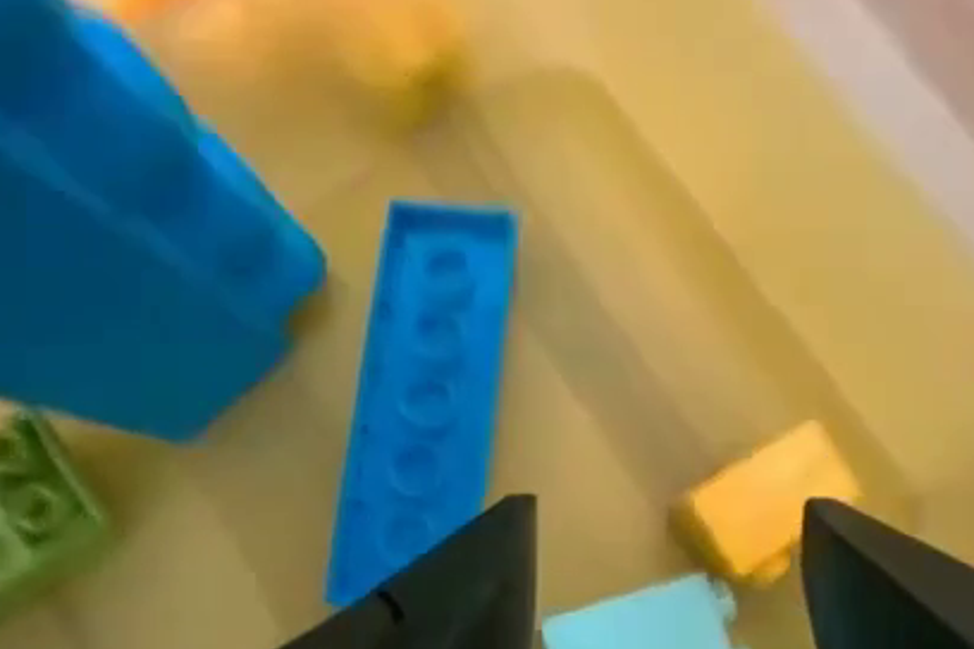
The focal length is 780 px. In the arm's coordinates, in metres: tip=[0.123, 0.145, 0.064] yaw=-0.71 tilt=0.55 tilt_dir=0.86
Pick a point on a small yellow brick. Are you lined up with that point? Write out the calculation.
Small yellow brick: pixel (738, 511)
Where the gripper would land: (642, 533)
Offset right in the image: about 0.018 m
Offset up in the image: about 0.004 m
Image right, in the arm's axes = (cos(yaw), sin(yaw)) = (cos(-0.71), sin(-0.71)) = (0.758, -0.652)
Image up, in the arm's axes = (-sin(yaw), cos(yaw)) = (0.652, 0.758)
Move = offset right * image right + offset up * image up = 0.018 * (0.758, -0.652) + 0.004 * (0.652, 0.758) = (0.016, -0.009) m
New position = tip + move = (0.123, 0.145) + (0.016, -0.009) = (0.139, 0.136) m
Length of the move = sqrt(0.016^2 + (-0.009)^2) = 0.018 m
Lined up (within 0.02 m)? 0.018 < 0.02, so yes
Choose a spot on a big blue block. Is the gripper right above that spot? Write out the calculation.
Big blue block: pixel (77, 263)
Where the gripper would land: (642, 533)
Offset right in the image: about -0.093 m
Offset up in the image: about 0.040 m
Image right, in the arm's axes = (cos(yaw), sin(yaw)) = (cos(-0.71), sin(-0.71)) = (0.758, -0.652)
Image up, in the arm's axes = (-sin(yaw), cos(yaw)) = (0.652, 0.758)
Move = offset right * image right + offset up * image up = -0.093 * (0.758, -0.652) + 0.040 * (0.652, 0.758) = (-0.044, 0.091) m
New position = tip + move = (0.123, 0.145) + (-0.044, 0.091) = (0.079, 0.236) m
Length of the move = sqrt((-0.044)^2 + 0.091^2) = 0.101 m
Lined up (within 0.02 m)? 0.101 >= 0.02, so no
